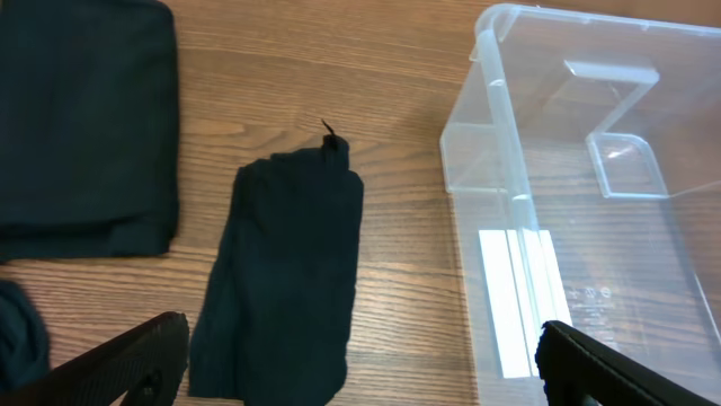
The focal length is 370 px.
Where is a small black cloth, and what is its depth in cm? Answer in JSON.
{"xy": [272, 334], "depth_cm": 24.6}
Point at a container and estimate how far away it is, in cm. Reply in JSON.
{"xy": [581, 137], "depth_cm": 38.4}
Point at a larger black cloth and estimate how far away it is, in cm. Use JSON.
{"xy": [88, 63], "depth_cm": 29.3}
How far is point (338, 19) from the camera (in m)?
0.420
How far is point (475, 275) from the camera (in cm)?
30.2
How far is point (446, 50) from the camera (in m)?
0.426
